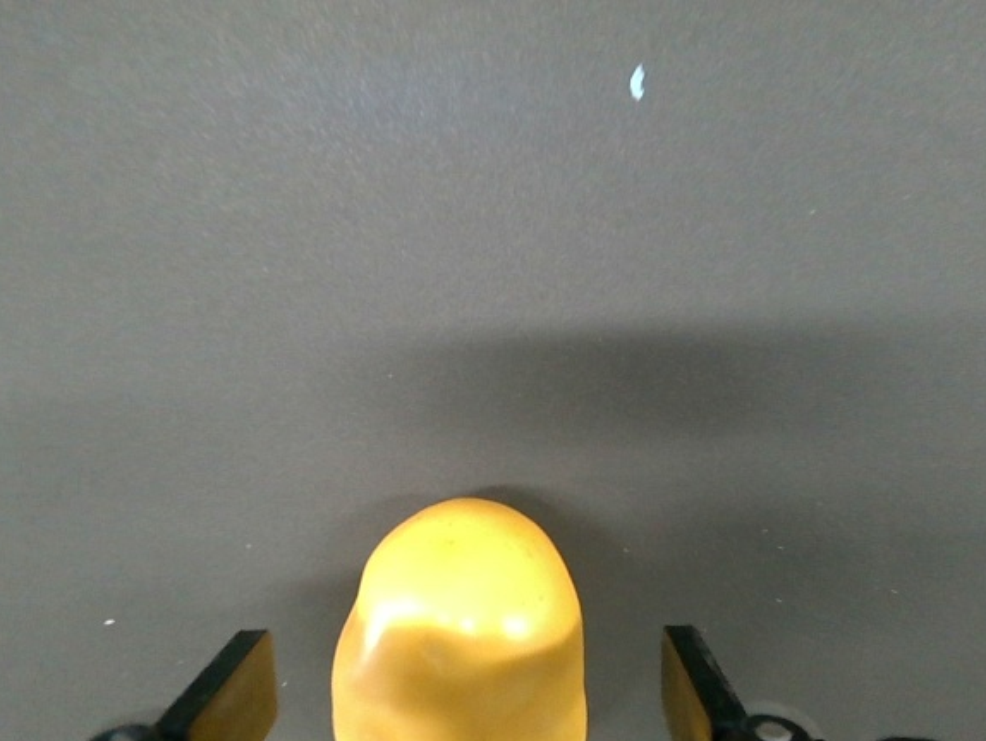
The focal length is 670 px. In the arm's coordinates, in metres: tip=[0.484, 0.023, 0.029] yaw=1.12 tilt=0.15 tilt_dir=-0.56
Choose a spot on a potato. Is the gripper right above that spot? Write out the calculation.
Potato: at (459, 662)
Where the gripper would land: (470, 671)
Error right in the picture: about 0.000 m
Error up in the picture: about 0.012 m
Picture right, in the arm's axes = (cos(yaw), sin(yaw)) = (cos(1.12), sin(1.12)) = (0.436, 0.900)
Picture up, in the arm's axes = (-sin(yaw), cos(yaw)) = (-0.900, 0.436)
Move = error right * picture right + error up * picture up = 0.000 * (0.436, 0.900) + 0.012 * (-0.900, 0.436) = (-0.011, 0.005) m
New position = tip + move = (0.484, 0.023) + (-0.011, 0.005) = (0.473, 0.028) m
Distance to move = sqrt((-0.011)^2 + 0.005^2) = 0.012 m
Lined up (within 0.02 m)? 0.012 < 0.02, so yes
